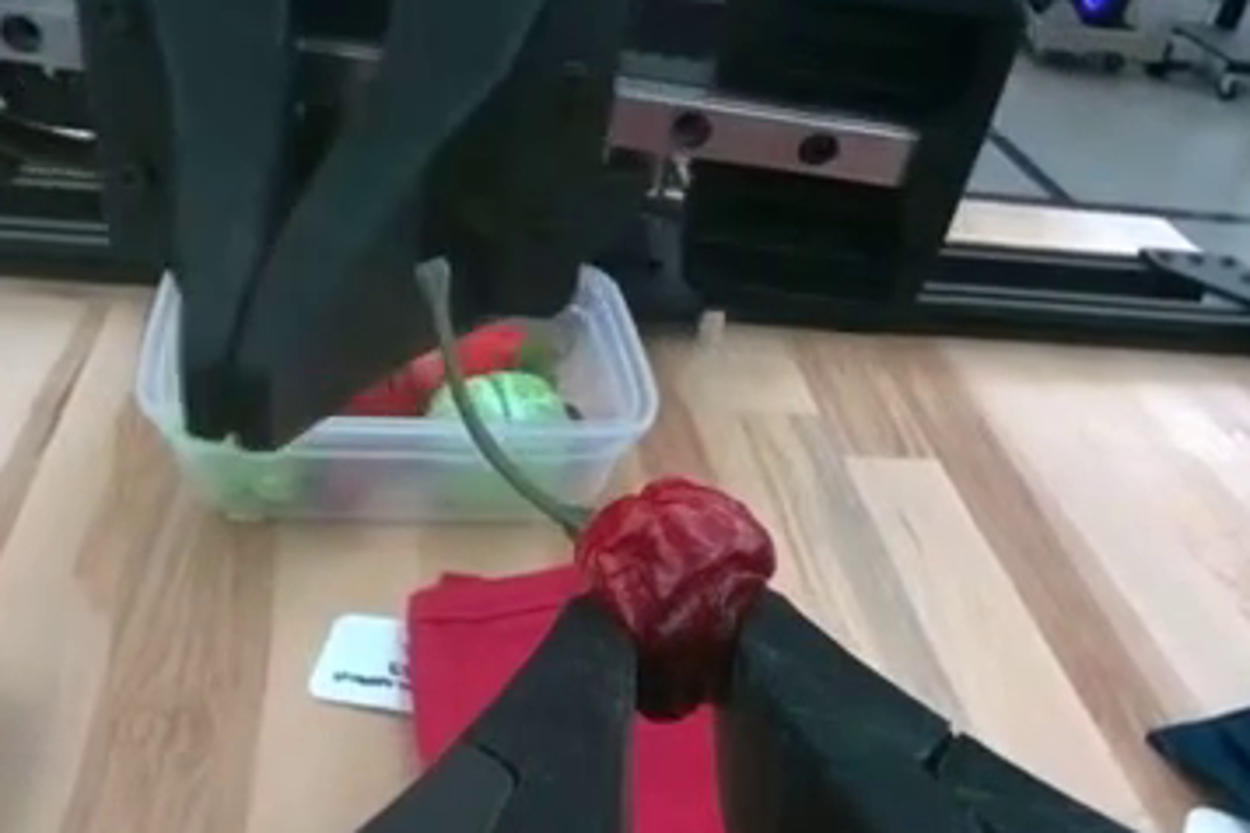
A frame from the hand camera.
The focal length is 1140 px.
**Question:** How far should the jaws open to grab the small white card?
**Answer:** Roughly 0.026 m.

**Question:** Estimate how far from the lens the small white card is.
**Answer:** It's roughly 0.346 m from the lens.

